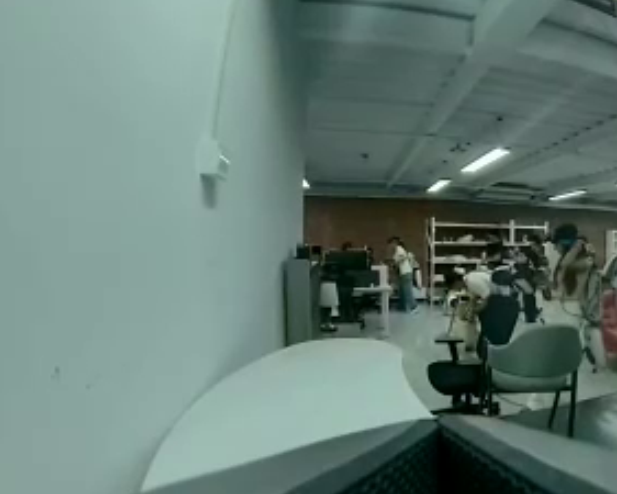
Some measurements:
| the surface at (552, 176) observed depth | 13 feet. |
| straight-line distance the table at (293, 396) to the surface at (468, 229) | 15 feet. |
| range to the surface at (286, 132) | 6 feet. |
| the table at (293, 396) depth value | 3 feet. |
